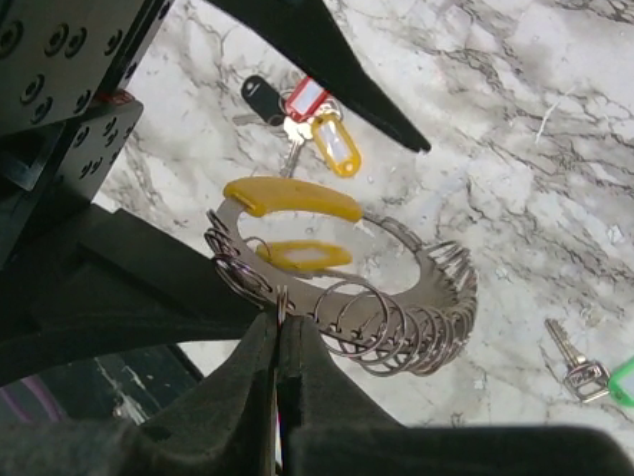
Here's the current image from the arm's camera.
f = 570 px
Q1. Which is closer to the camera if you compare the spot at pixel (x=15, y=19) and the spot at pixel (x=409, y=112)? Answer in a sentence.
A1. Comparing the spot at pixel (x=15, y=19) and the spot at pixel (x=409, y=112), the smaller distance from the camera belongs to the spot at pixel (x=15, y=19).

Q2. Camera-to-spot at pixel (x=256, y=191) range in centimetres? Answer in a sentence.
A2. Measured from the camera, the spot at pixel (x=256, y=191) is 21.0 centimeters away.

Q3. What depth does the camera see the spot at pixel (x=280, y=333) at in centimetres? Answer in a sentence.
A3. The distance from the camera to the spot at pixel (x=280, y=333) comes out to 12.6 centimeters.

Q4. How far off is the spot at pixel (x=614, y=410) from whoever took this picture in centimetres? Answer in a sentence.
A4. The z-distance from the camera to the spot at pixel (x=614, y=410) is 33.0 centimeters.

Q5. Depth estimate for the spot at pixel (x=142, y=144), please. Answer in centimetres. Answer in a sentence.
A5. The picture puts the spot at pixel (x=142, y=144) at a depth of 47.7 centimeters.

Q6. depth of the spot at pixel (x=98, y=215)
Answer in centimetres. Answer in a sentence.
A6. The distance from the camera to the spot at pixel (x=98, y=215) is 18.0 centimeters.

